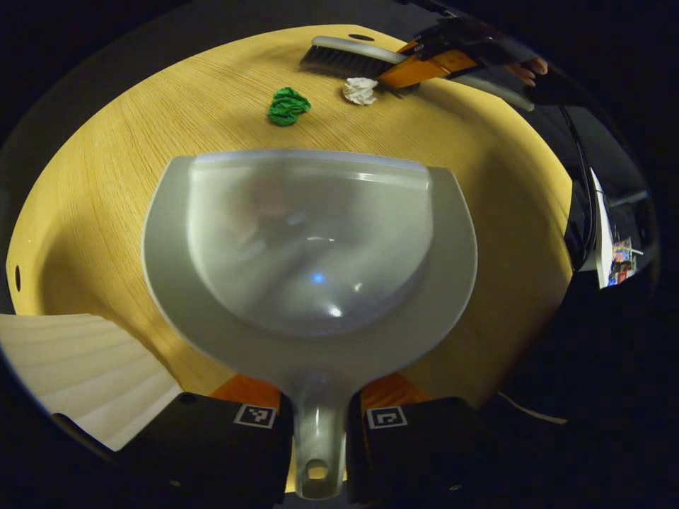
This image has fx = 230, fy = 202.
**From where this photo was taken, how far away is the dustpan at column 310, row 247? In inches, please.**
6.4 inches

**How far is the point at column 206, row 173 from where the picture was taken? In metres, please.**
0.143 metres

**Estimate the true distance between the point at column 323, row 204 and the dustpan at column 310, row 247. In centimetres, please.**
3.7 centimetres

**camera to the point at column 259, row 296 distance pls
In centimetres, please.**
14.8 centimetres

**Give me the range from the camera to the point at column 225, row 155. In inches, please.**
5.6 inches

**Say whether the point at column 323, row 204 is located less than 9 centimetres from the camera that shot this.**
no

